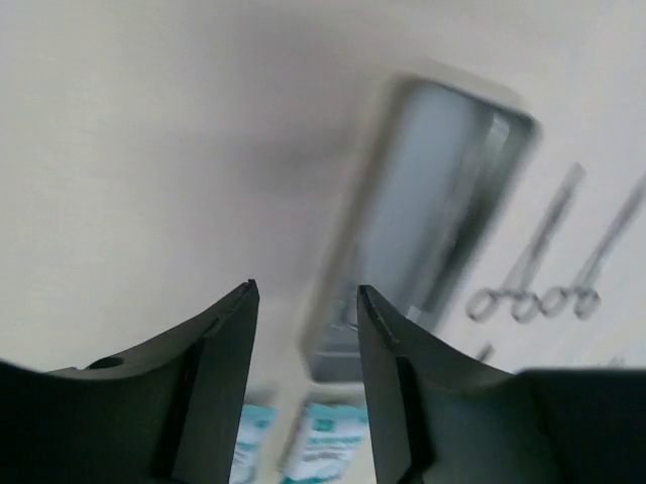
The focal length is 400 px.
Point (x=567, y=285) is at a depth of 0.349 m.
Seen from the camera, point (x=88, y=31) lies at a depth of 0.162 m.
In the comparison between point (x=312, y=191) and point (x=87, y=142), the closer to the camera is point (x=87, y=142).
